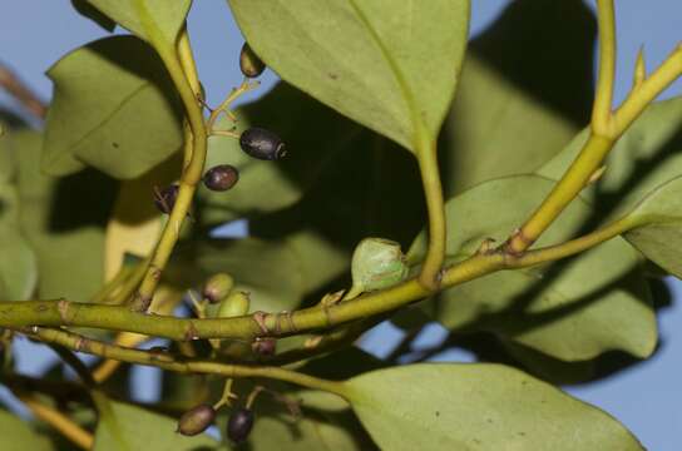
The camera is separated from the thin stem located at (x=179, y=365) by 292mm.
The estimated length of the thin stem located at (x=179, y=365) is 52mm.
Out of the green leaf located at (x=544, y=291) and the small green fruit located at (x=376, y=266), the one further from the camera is the green leaf.
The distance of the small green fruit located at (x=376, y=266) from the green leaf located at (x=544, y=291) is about 68mm.
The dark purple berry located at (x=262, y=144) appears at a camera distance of 298mm.
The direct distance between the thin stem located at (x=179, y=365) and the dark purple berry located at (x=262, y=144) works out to 39mm.
